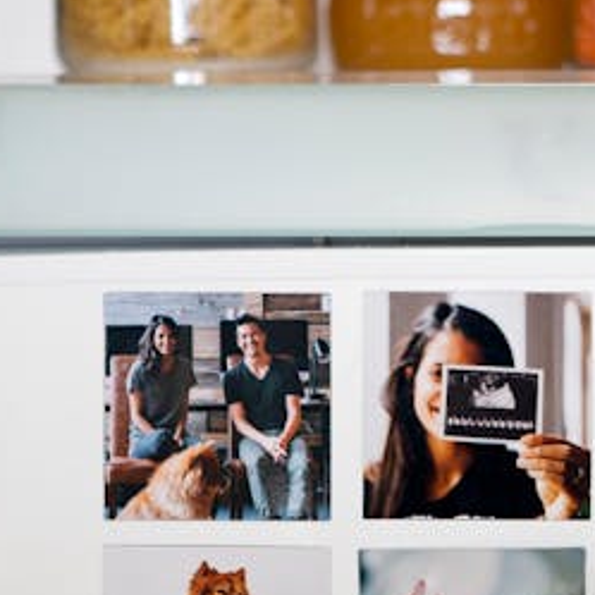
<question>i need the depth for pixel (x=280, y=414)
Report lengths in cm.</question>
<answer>It's 98.4 cm away.</answer>
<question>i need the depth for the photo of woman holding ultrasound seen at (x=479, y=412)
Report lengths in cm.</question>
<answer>It's 98.3 cm away.</answer>
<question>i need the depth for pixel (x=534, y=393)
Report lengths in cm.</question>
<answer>It's 98.2 cm away.</answer>
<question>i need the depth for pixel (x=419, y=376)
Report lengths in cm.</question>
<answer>It's 98.3 cm away.</answer>
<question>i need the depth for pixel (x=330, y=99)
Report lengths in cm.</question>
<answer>It's 100.0 cm away.</answer>
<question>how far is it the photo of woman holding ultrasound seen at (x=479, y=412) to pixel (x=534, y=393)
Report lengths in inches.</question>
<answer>Close to 0.8 in.</answer>
